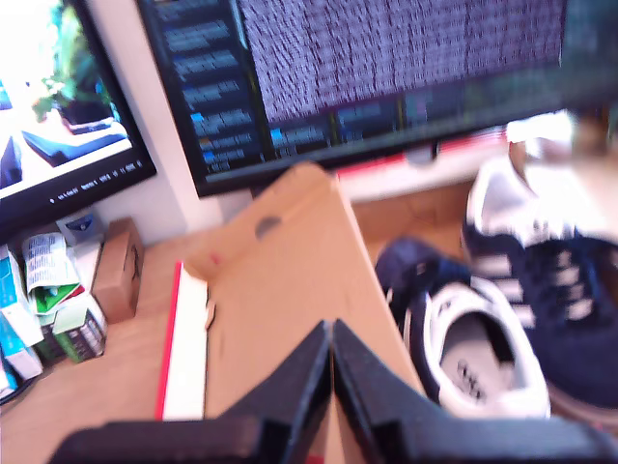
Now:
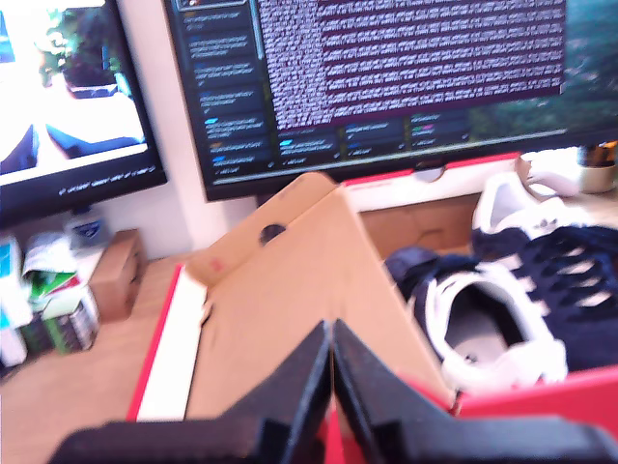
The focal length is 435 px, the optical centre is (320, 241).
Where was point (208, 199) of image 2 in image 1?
[200, 195]
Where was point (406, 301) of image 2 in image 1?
[403, 311]
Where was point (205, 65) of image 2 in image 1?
[185, 59]
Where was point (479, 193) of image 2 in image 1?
[472, 180]
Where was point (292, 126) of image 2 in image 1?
[281, 116]
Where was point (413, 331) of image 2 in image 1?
[413, 378]
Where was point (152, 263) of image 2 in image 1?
[148, 250]
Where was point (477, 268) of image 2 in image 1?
[471, 284]
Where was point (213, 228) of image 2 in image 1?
[207, 210]
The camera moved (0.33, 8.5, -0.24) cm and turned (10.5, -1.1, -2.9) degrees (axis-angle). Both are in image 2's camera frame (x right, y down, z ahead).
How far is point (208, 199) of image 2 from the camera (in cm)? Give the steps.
Match in image 1: (200, 195)
Lens distortion: small
Without the rotation = (200, 195) rotated by (-10.5, 1.1, 2.9) degrees = (210, 269)
Disparity in y = 269 - 199 = 70 px
Pixels from centre = 269 - 241 = 28 px
Depth = (focal length × move down - pixels from centre × move ahead) / disparity = (435 × 8.5 - 28 × (-0.24)) / 70 = (3697.5 - (-6.72)) / 70 = 3704.22 / 70 = 52.9 cm
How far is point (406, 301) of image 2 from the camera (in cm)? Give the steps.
Match in image 1: (403, 311)
Lens distortion: small
Without the rotation = (403, 311) rotated by (-10.5, 1.1, 2.9) degrees = (410, 401)
Disparity in y = 401 - 301 = 100 px
Pixels from centre = 401 - 241 = 160 px
Depth = (focal length × move down - pixels from centre × move ahead) / disparity = (435 × 8.5 - 160 × (-0.24)) / 100 = (3697.5 - (-38.4)) / 100 = 3735.9 / 100 = 37.4 cm
